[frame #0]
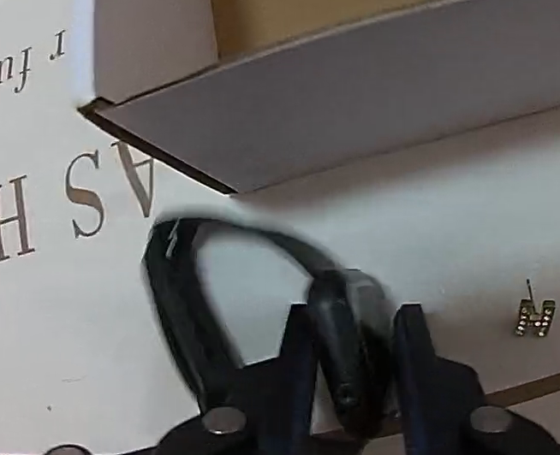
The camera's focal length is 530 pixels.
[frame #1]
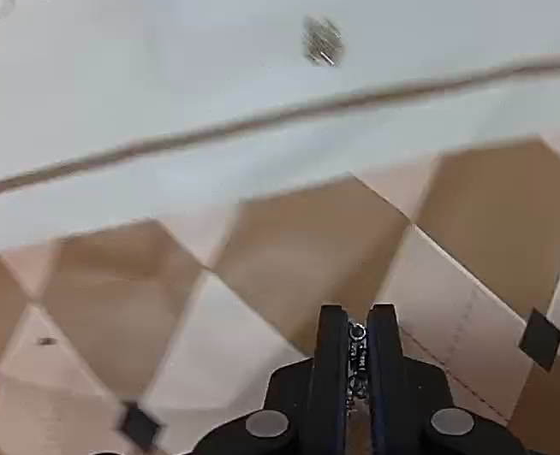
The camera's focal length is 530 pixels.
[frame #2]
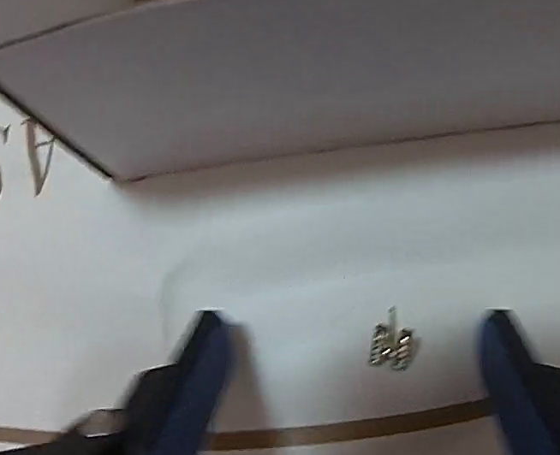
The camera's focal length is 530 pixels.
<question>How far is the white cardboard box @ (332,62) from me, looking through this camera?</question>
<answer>The depth is 98 mm.</answer>
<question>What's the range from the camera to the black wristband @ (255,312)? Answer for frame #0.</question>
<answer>The black wristband @ (255,312) sits about 147 mm away.</answer>
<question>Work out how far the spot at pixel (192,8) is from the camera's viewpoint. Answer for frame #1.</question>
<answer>The depth is 169 mm.</answer>
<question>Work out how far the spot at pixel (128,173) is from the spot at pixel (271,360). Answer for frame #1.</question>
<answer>Somewhere around 72 mm.</answer>
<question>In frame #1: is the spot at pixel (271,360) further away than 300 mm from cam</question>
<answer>No.</answer>
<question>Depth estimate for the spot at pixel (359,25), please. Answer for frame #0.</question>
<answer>About 75 mm from the camera.</answer>
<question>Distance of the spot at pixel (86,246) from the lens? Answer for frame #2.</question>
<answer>148 mm from the camera.</answer>
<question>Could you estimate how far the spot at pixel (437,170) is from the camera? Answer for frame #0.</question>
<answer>Depth: 137 mm.</answer>
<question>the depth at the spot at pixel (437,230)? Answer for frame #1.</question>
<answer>Looks like 148 mm.</answer>
